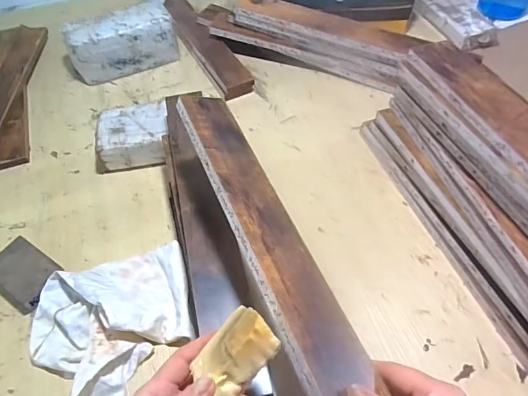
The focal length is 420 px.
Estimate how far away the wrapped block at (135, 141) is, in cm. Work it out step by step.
Endpoints: (134, 104), (133, 169)
True size ≈ 11.2 cm
Size in the image = √((134 - 133)² + (169 - 104)²) = 65 px
Depth = focal length × true size / size in the image = 420 × 11.2 / 65 = 72.4 cm
